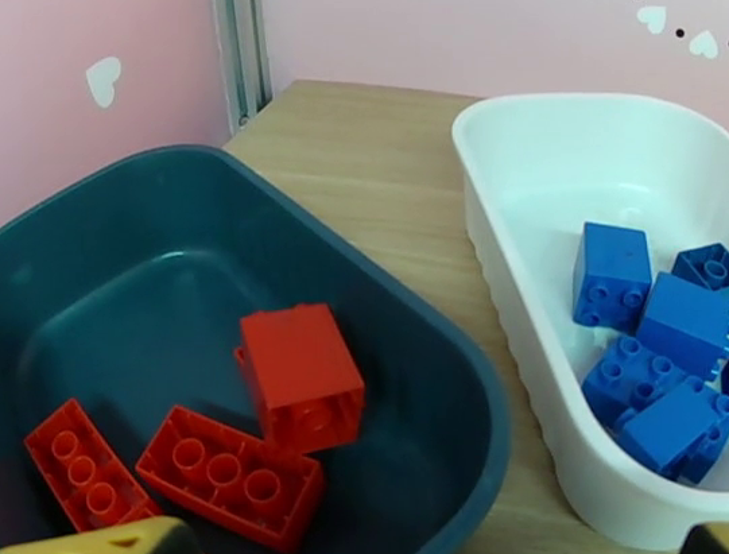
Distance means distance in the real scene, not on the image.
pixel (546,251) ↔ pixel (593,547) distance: 0.162 meters
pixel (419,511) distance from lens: 0.189 meters
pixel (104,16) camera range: 0.317 meters
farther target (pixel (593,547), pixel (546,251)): Pixel (546,251)
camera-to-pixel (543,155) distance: 0.310 meters
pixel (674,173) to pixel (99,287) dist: 0.340 meters
